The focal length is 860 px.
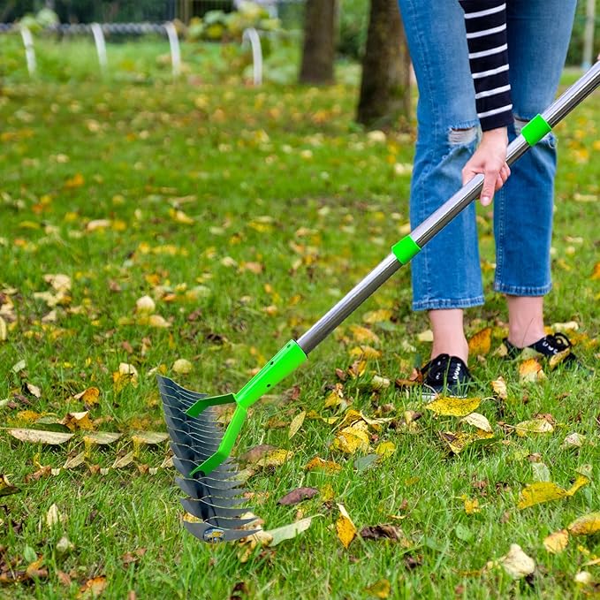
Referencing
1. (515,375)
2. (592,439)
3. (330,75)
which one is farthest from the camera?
(330,75)

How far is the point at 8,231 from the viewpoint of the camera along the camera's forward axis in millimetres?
4008

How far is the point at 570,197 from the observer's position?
4.79m

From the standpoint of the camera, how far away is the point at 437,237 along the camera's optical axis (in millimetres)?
2377

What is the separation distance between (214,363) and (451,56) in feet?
4.03

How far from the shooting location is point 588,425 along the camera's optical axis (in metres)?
2.14

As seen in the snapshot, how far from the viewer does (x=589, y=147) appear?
622 cm

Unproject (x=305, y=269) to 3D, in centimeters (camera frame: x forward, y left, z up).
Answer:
(373, -2, 13)

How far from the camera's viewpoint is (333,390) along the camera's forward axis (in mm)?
2441

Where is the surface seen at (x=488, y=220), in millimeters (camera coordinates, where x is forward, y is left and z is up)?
(4375, -962, 406)

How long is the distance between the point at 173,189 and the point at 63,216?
31.6 inches

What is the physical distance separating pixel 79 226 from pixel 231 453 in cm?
233

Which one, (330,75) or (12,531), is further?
(330,75)

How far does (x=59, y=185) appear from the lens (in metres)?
4.98

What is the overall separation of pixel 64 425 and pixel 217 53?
12.4 meters

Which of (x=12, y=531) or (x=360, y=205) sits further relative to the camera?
(x=360, y=205)

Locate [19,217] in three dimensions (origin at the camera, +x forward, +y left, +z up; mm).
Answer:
(4242, 1388, 407)

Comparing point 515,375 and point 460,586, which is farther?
point 515,375

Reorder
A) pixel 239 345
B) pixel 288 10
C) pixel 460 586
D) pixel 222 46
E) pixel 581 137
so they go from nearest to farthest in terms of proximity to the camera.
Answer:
pixel 460 586
pixel 239 345
pixel 581 137
pixel 222 46
pixel 288 10

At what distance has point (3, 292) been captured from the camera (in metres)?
3.27

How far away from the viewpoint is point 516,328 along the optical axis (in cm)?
264

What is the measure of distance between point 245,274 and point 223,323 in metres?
0.51

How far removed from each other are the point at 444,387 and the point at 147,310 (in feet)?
4.12
